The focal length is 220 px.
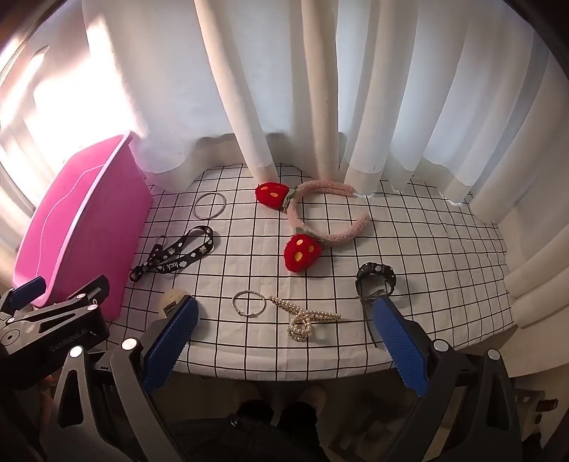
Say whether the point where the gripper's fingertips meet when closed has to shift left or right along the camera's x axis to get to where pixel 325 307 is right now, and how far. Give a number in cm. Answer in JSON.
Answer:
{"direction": "right", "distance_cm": 6.1}

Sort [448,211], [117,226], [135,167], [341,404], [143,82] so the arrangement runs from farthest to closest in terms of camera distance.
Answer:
[341,404] > [448,211] > [135,167] > [117,226] > [143,82]

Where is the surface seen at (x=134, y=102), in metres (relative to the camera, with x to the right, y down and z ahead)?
(-0.261, -0.240, 0.251)

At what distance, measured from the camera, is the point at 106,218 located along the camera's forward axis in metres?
0.279

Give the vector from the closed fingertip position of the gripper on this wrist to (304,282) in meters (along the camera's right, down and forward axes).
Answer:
(0.029, 0.030, 0.229)

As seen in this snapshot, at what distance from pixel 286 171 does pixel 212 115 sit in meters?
0.212

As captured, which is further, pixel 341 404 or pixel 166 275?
pixel 341 404

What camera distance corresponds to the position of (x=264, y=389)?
2.864 ft

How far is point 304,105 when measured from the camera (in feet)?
1.043

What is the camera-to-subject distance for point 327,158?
1.264 feet

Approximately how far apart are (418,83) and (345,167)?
0.230 m

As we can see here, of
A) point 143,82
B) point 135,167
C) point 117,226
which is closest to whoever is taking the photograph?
point 143,82

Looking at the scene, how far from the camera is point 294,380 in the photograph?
28.9cm

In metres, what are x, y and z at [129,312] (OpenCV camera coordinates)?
(-0.295, 0.133, 0.320)

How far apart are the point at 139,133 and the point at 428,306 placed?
2.082ft

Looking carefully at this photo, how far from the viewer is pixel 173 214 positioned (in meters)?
0.431

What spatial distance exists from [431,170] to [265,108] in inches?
16.68

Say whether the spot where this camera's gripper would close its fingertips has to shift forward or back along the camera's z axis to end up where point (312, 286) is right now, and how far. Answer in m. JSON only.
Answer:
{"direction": "forward", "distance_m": 0.226}

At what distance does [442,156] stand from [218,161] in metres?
0.548

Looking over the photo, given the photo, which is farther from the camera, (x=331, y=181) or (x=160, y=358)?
(x=331, y=181)

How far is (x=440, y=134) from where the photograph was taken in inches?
13.93

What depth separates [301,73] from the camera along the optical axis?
0.270 metres

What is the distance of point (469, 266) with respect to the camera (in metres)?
0.363

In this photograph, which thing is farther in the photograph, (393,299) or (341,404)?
(341,404)

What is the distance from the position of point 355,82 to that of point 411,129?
0.454 feet

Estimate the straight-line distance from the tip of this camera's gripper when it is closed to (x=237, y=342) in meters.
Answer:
0.228

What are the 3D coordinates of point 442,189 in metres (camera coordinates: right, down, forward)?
(0.407, -0.138, 0.451)
